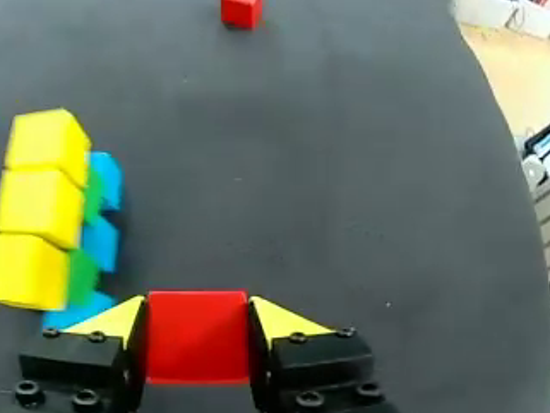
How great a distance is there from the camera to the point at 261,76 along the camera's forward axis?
0.279 meters

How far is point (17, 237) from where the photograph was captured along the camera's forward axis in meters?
0.126

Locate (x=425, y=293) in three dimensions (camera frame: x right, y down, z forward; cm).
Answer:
(10.4, 6.0, 22.7)

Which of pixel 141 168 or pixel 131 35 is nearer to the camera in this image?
pixel 141 168

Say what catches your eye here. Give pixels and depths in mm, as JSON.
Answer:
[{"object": "yellow faces", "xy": [40, 208], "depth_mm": 132}]

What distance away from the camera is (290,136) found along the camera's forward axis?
26.1 centimetres

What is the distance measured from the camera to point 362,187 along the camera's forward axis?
0.251 m

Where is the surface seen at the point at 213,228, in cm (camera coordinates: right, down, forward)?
(-3.9, 1.5, 23.1)

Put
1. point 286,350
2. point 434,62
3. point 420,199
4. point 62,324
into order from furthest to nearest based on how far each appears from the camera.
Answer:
1. point 434,62
2. point 420,199
3. point 62,324
4. point 286,350

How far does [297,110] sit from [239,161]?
0.207ft

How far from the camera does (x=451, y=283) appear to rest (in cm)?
23.0

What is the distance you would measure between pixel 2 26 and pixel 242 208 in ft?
1.172

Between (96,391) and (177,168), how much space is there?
19.3 cm

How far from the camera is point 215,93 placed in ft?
0.885

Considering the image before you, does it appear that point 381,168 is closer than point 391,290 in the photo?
No

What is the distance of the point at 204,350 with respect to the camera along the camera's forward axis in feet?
0.331

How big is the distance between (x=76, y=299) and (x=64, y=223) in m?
0.042

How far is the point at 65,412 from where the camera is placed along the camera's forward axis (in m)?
0.058
